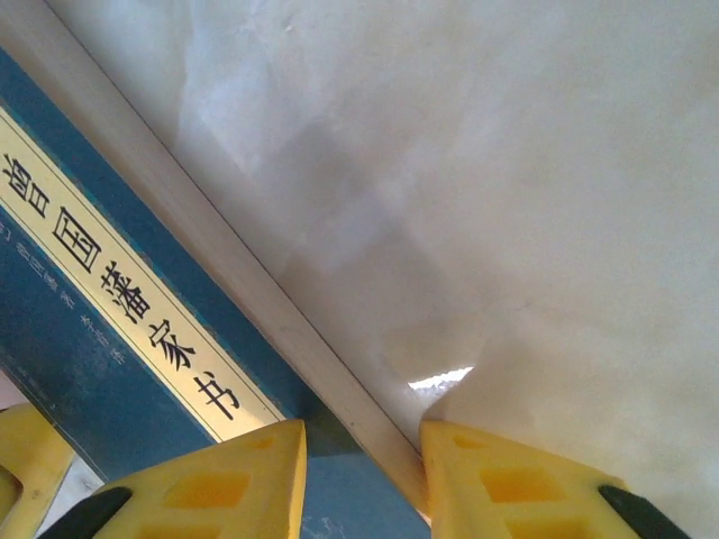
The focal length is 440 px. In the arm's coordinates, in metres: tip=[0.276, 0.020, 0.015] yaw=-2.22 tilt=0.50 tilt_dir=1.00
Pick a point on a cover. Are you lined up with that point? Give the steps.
Cover: pixel (67, 372)
Going straight down, the gripper lands at: (366, 436)
Gap right in the picture: about -0.094 m
Gap up in the picture: about -0.011 m (measured in the arm's xy plane; from this camera angle, the point appears above the landing spot)
Picture right, in the arm's axes = (cos(yaw), sin(yaw)) = (cos(-2.22), sin(-2.22)) = (-0.605, -0.797)
Picture up, in the arm's axes = (-sin(yaw), cos(yaw)) = (0.797, -0.605)
Move = gap right * picture right + gap up * picture up = -0.094 * (-0.605, -0.797) + (-0.011) * (0.797, -0.605) = (0.048, 0.082) m
New position = tip + move = (0.276, 0.020) + (0.048, 0.082) = (0.324, 0.102) m
Distance to move = sqrt(0.048^2 + 0.082^2) = 0.095 m
Lined up (within 0.02 m)? 0.095 >= 0.02, so no
